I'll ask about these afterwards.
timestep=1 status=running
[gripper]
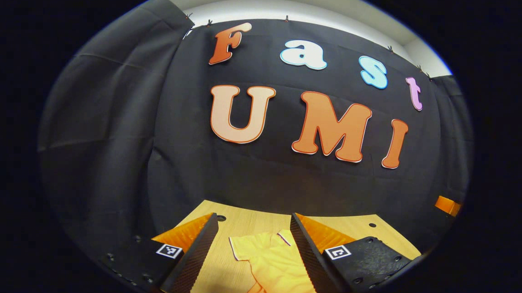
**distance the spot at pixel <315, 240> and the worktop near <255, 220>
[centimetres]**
63.1cm.

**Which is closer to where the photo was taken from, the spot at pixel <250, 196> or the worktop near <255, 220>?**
The worktop near <255, 220>.

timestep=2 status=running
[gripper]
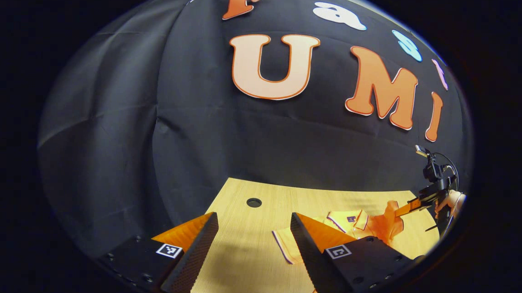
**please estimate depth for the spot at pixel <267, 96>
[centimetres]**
47.3cm.

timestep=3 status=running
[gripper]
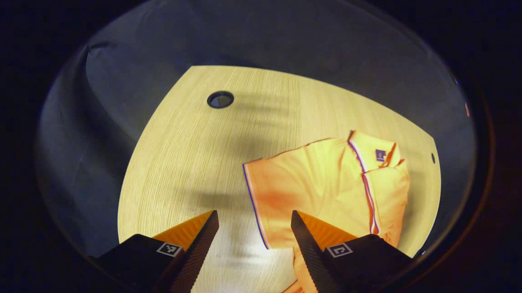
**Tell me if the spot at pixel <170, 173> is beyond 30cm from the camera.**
No.

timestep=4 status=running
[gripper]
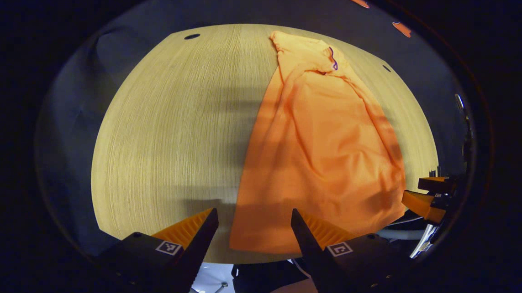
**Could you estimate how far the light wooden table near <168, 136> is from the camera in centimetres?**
19.5cm.

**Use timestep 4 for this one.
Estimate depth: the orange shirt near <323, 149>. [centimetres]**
20.5cm.

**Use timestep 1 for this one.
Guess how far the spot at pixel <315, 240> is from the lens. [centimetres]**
8.5cm.

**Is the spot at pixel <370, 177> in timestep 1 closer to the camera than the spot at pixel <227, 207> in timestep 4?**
No.

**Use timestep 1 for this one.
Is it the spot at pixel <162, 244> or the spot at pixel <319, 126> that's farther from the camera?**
The spot at pixel <319, 126>.

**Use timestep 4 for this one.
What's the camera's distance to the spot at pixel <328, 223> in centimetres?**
10.5cm.

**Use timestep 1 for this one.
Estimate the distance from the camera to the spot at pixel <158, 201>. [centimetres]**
62.2cm.

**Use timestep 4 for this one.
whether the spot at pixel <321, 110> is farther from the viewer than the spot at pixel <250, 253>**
Yes.

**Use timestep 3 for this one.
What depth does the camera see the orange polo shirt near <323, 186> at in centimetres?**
21.8cm.

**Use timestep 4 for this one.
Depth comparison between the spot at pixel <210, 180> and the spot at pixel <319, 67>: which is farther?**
The spot at pixel <319, 67>.

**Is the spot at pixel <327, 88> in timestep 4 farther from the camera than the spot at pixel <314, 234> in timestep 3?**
Yes.

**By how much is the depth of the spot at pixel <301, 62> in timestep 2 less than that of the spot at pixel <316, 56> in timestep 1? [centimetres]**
17.6cm.

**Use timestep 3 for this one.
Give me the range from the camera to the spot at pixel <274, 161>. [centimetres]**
23.4cm.

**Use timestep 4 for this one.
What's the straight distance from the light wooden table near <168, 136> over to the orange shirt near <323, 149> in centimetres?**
24.0cm.

